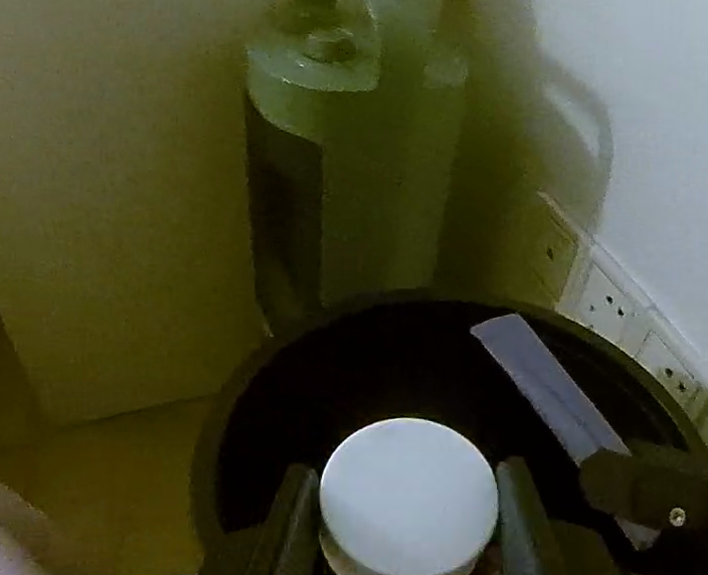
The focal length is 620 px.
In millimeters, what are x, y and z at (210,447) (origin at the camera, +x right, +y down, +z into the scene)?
(-70, 76, 286)

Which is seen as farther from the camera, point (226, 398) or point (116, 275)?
point (116, 275)

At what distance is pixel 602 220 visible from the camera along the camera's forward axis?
1.657 feet

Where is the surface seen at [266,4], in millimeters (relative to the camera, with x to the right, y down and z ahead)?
(-92, -284, 573)

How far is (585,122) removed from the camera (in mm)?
505

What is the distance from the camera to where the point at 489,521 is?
0.111 metres

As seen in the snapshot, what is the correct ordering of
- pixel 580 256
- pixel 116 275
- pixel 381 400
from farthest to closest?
pixel 116 275
pixel 580 256
pixel 381 400

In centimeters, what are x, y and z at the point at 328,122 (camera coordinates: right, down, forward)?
(-2.1, -12.6, 46.1)

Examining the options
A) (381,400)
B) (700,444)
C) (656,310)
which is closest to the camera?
(700,444)

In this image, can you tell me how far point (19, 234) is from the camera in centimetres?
64.4

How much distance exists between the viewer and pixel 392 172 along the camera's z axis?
0.508 m

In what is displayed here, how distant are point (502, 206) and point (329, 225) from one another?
0.744ft

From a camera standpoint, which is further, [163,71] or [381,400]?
[163,71]

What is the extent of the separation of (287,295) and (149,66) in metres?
0.276

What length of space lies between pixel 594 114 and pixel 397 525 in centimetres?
47.2

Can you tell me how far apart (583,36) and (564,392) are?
1.323 ft

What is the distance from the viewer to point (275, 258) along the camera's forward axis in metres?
0.631

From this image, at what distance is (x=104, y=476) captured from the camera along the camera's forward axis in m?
0.799

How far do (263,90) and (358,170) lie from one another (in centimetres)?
10.4

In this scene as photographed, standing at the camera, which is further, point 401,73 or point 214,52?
point 214,52

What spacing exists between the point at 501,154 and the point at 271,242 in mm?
261

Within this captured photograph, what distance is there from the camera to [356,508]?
11.4 centimetres

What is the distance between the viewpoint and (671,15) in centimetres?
38.5
